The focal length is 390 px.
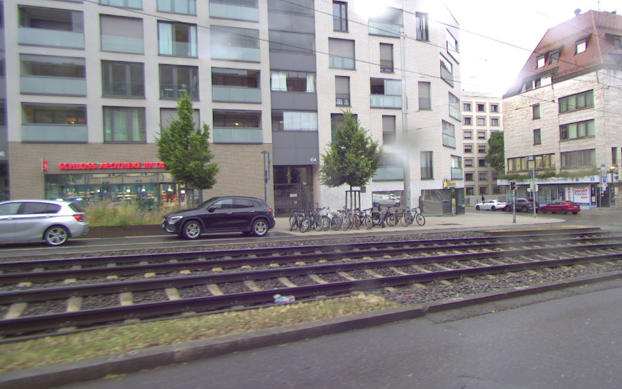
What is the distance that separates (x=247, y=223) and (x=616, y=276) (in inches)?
485

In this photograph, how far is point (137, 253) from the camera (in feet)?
30.9

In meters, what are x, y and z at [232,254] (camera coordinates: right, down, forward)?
(-2.03, 1.50, 10.30)

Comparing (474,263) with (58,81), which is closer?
(474,263)

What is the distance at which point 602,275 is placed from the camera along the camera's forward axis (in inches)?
266

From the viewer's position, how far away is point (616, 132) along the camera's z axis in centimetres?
4087

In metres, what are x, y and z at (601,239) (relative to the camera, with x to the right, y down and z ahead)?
(11.00, 1.63, 14.25)

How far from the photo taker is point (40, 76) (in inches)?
975

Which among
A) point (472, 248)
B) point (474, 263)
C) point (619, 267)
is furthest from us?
point (472, 248)

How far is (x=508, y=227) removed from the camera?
1704 cm

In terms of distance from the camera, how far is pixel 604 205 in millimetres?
40639

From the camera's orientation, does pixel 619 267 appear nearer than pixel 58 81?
Yes

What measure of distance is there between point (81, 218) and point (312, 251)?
8.67 meters

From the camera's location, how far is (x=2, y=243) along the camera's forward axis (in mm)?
12877

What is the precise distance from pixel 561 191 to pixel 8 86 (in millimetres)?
52798

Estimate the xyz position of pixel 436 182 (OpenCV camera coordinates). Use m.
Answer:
(10.90, -0.97, 33.18)

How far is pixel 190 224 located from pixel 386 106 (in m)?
21.6

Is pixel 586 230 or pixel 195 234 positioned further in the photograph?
pixel 586 230

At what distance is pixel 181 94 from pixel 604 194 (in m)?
45.1

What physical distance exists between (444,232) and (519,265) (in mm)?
6916

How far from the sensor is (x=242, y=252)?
1041 cm

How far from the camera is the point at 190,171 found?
1992 cm

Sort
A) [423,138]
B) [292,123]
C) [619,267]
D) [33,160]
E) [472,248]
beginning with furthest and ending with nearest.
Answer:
[423,138] → [292,123] → [33,160] → [472,248] → [619,267]
